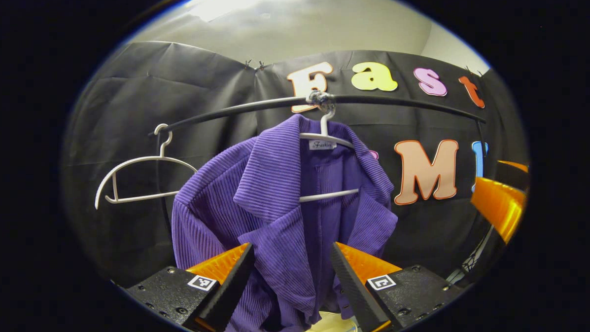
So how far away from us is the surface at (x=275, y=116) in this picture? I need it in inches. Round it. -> 34 in
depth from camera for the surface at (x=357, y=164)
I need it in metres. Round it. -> 0.25 m
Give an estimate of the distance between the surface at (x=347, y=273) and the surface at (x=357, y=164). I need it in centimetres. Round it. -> 20 cm
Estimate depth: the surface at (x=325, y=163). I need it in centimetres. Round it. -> 25 cm
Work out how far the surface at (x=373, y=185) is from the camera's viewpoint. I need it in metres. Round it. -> 0.22 m
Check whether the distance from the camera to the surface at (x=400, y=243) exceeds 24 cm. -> Yes
